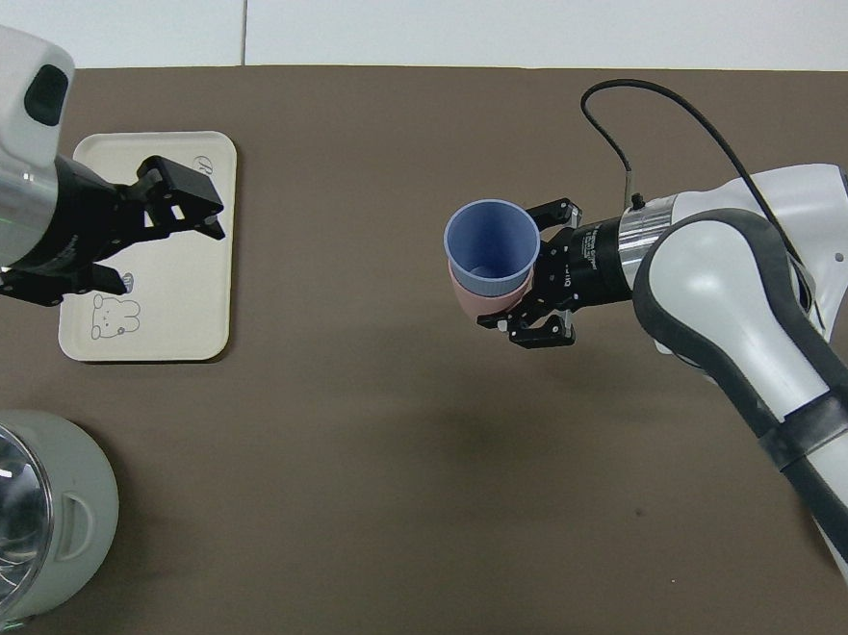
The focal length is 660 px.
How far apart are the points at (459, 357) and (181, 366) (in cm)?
35.8
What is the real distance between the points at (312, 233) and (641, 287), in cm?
58.6
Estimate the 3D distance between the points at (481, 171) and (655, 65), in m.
0.280
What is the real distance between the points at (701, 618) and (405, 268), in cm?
58.1
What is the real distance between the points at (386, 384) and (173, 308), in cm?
29.4
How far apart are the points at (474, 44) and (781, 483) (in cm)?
71.4
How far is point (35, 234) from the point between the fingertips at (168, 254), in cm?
19.0
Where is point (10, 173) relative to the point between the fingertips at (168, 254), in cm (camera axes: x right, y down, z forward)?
2.9, -1.1, -20.1
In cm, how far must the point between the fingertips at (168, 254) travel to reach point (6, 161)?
20.6
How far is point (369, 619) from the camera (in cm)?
81.8
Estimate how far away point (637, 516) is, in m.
0.838
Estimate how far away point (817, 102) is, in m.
0.893
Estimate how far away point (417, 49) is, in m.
0.909
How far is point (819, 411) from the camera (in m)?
0.349
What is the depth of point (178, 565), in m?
0.815
